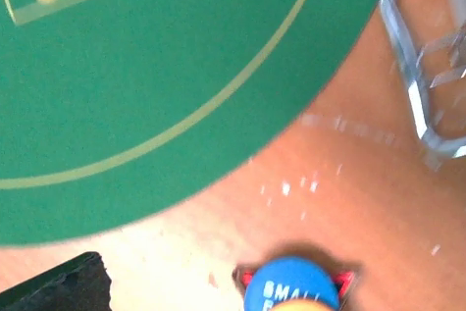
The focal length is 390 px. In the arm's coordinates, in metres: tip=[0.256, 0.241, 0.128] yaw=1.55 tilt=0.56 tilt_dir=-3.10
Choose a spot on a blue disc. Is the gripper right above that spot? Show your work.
Blue disc: at (287, 278)
Where the gripper would land: (306, 220)
Offset right in the picture ≈ -0.009 m
Offset up in the picture ≈ -0.027 m
Picture right, in the arm's axes = (cos(yaw), sin(yaw)) = (cos(1.55), sin(1.55)) = (0.021, 1.000)
Picture up, in the arm's axes = (-sin(yaw), cos(yaw)) = (-1.000, 0.021)
Move = offset right × picture right + offset up × picture up = -0.009 × (0.021, 1.000) + (-0.027) × (-1.000, 0.021) = (0.027, -0.010) m
New position = tip + move = (0.256, 0.241) + (0.027, -0.010) = (0.283, 0.231) m
Length of the move = √(0.027² + (-0.010)²) = 0.029 m
Lined up (within 0.02 m)? 0.029 ≥ 0.02, so no
